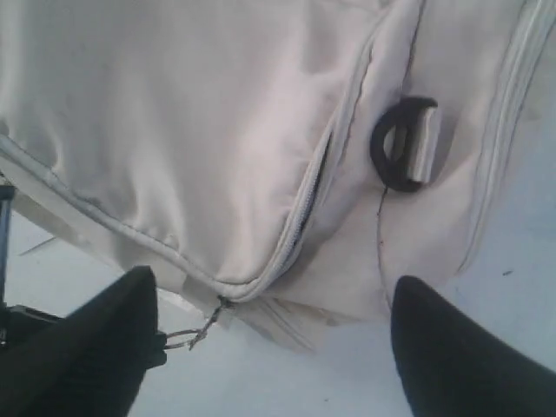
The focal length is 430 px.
farther target (point x=100, y=142, point x=513, y=28): Point x=100, y=142
camera depth of point x=476, y=106: 21.1 cm
closest to lens, point x=81, y=151 or point x=120, y=376: Point x=120, y=376
depth of point x=166, y=321: 38.6 cm
point x=413, y=243 depth: 20.9 cm
